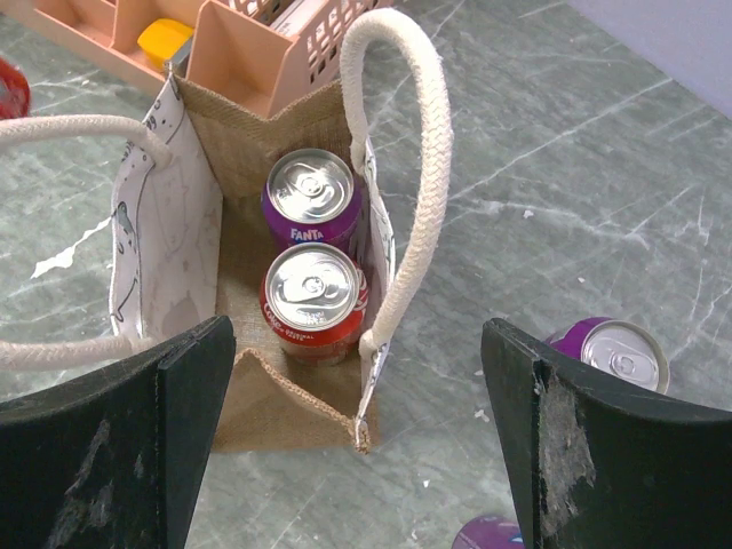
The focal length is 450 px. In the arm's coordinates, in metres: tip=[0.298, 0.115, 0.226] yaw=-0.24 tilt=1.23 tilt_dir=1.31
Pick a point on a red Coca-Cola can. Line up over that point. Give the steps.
Red Coca-Cola can: pixel (313, 296)
Going straight down, the gripper lands at: (357, 360)
Error right in the image ~ -0.024 m
Error up in the image ~ 0.038 m
Image right, in the arm's axes = (cos(yaw), sin(yaw)) = (cos(-0.24), sin(-0.24)) = (0.971, -0.238)
Image up, in the arm's axes = (-sin(yaw), cos(yaw)) = (0.238, 0.971)
Move = error right * image right + error up * image up = -0.024 * (0.971, -0.238) + 0.038 * (0.238, 0.971) = (-0.014, 0.043) m
Goal = tip + move = (0.298, 0.115) + (-0.014, 0.043) = (0.284, 0.158) m
Length of the move = sqrt((-0.014)**2 + 0.043**2) = 0.045 m
Already lined up (within 0.02 m)? 0.045 >= 0.02, so no
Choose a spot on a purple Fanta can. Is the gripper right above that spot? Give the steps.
Purple Fanta can: pixel (311, 195)
Going straight down, the gripper lands at: (357, 360)
Error right in the image ~ -0.030 m
Error up in the image ~ 0.104 m
Image right, in the arm's axes = (cos(yaw), sin(yaw)) = (cos(-0.24), sin(-0.24)) = (0.971, -0.238)
Image up, in the arm's axes = (-sin(yaw), cos(yaw)) = (0.238, 0.971)
Move = error right * image right + error up * image up = -0.030 * (0.971, -0.238) + 0.104 * (0.238, 0.971) = (-0.004, 0.108) m
Goal = tip + move = (0.298, 0.115) + (-0.004, 0.108) = (0.294, 0.223) m
Length of the move = sqrt((-0.004)**2 + 0.108**2) = 0.108 m
Lined up (within 0.02 m)? 0.108 >= 0.02, so no
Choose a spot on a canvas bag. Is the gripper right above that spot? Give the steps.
Canvas bag: pixel (195, 252)
Going straight down, the gripper lands at: (357, 360)
Error right in the image ~ -0.120 m
Error up in the image ~ 0.092 m
Image right, in the arm's axes = (cos(yaw), sin(yaw)) = (cos(-0.24), sin(-0.24)) = (0.971, -0.238)
Image up, in the arm's axes = (-sin(yaw), cos(yaw)) = (0.238, 0.971)
Move = error right * image right + error up * image up = -0.120 * (0.971, -0.238) + 0.092 * (0.238, 0.971) = (-0.095, 0.118) m
Goal = tip + move = (0.298, 0.115) + (-0.095, 0.118) = (0.203, 0.233) m
Length of the move = sqrt((-0.095)**2 + 0.118**2) = 0.151 m
Lined up (within 0.02 m)? 0.151 >= 0.02, so no
